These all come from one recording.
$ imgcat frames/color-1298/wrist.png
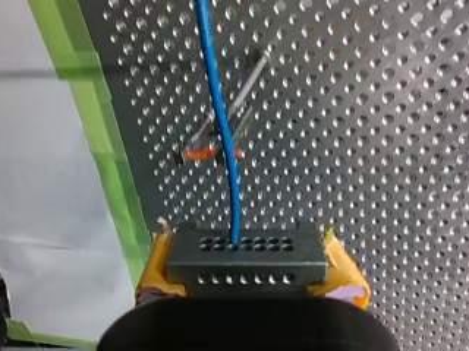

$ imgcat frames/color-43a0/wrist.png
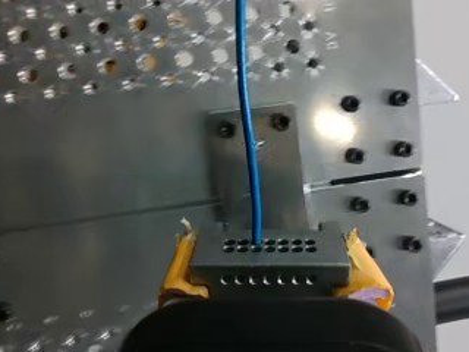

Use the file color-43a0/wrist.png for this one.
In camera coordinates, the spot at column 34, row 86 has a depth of 9 inches.
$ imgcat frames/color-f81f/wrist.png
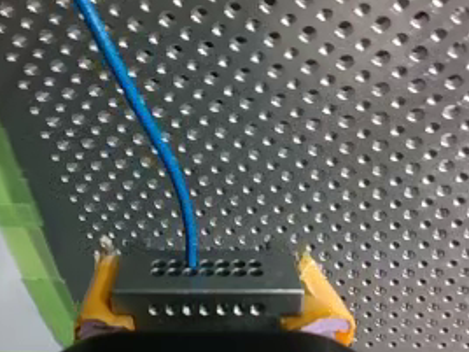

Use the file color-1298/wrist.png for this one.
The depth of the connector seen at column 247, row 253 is 5 inches.
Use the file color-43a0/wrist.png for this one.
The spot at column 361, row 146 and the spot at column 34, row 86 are 7 inches apart.
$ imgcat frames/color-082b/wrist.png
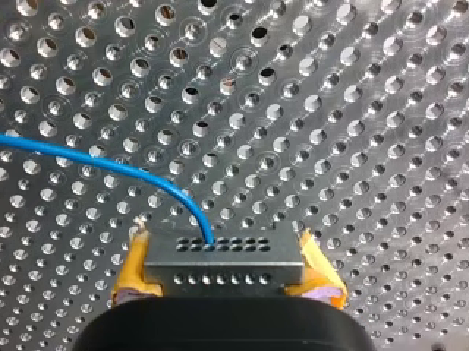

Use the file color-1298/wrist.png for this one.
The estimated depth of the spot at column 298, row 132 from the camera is 16 inches.
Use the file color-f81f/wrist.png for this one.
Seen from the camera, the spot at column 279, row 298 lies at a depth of 5 inches.
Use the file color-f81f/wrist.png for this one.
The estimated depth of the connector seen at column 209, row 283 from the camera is 5 inches.
